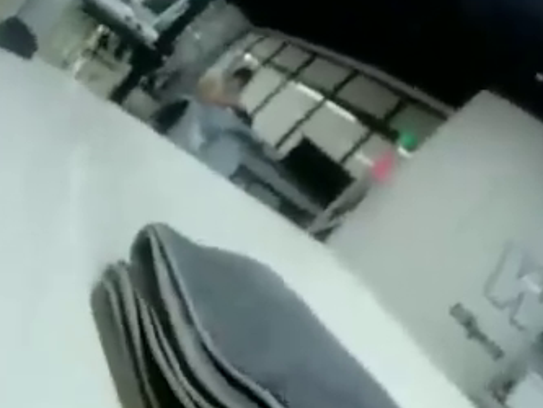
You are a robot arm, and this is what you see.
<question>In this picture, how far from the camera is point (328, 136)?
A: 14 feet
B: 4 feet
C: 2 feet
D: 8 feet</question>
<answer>A</answer>
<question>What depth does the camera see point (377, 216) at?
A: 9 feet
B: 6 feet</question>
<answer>A</answer>
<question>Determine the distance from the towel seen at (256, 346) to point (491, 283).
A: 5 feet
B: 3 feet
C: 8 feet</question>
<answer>C</answer>
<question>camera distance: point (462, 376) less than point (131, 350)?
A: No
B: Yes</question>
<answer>A</answer>
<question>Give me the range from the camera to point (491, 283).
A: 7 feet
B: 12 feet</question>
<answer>A</answer>
